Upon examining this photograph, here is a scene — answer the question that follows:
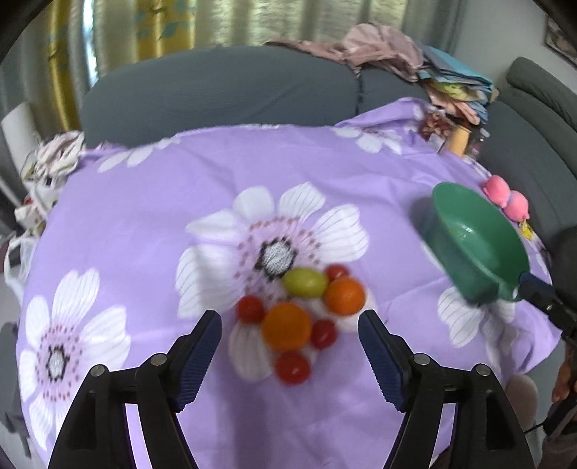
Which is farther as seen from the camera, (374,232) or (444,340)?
(374,232)

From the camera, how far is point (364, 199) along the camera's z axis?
0.32m

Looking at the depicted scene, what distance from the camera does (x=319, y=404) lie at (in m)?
0.16

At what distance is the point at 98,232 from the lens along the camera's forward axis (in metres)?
0.26

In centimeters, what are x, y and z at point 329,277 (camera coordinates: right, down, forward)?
(4.3, 4.6, 24.1)

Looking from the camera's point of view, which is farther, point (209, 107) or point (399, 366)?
point (209, 107)

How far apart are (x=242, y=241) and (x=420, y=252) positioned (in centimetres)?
22.0

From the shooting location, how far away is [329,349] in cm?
20.4

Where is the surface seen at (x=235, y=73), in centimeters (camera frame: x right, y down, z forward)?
(-12.8, -39.3, 45.6)

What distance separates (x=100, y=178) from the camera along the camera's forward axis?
342mm

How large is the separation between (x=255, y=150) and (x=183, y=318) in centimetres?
33.4

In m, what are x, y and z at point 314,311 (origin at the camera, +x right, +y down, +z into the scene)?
(0.027, 0.080, 0.231)

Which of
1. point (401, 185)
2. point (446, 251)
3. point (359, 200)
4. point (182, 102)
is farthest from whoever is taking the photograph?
point (182, 102)

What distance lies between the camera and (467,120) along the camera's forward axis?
0.56 meters

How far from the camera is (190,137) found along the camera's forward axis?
0.46 m

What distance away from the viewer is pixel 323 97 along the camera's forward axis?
540 millimetres

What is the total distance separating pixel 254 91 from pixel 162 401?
1.962ft

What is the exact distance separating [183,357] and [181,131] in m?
0.56

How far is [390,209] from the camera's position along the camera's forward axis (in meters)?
0.31

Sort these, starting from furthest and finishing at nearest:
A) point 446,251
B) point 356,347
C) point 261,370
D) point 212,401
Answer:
point 446,251, point 356,347, point 261,370, point 212,401

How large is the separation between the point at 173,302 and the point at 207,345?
0.14 m

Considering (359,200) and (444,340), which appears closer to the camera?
(444,340)

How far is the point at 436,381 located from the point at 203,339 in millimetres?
93
